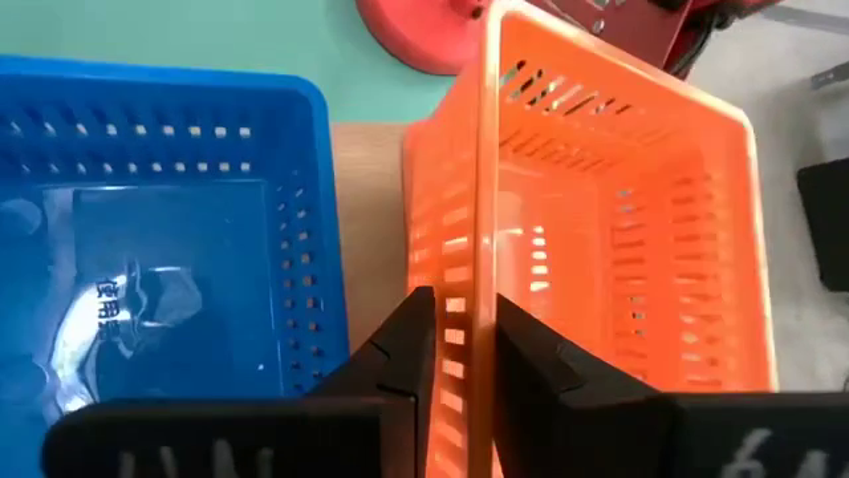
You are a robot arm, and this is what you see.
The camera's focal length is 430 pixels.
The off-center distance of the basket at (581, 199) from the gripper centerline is 5.9 centimetres right.
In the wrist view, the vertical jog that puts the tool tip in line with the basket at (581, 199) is 0.5 centimetres up.
